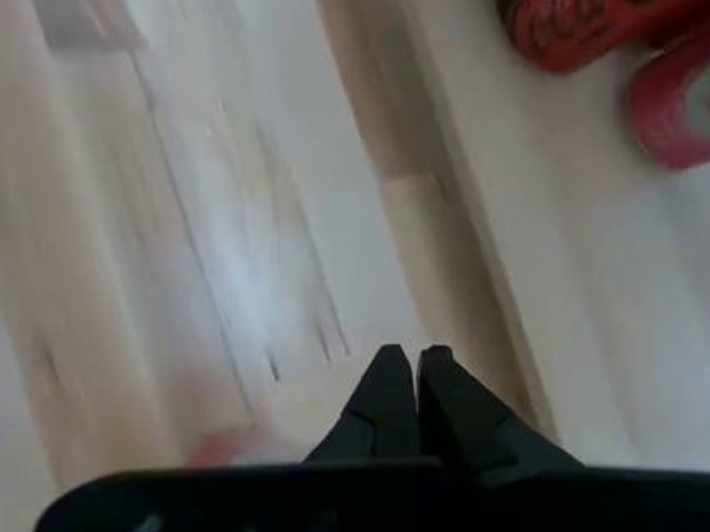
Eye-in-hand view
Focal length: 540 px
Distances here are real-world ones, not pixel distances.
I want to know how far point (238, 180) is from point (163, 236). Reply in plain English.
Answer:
Straight-line distance, point (238, 180) to point (163, 236): 0.042 metres.
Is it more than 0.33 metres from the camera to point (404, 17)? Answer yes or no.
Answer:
no
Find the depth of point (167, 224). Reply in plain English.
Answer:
The distance from the camera to point (167, 224) is 0.230 metres.
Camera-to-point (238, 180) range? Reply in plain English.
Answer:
Along the camera's viewing axis, point (238, 180) is 0.247 metres out.
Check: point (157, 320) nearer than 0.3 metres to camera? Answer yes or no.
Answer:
yes
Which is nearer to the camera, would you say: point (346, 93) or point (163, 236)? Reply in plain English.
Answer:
Between point (346, 93) and point (163, 236), the one that comes first in depth is point (163, 236).
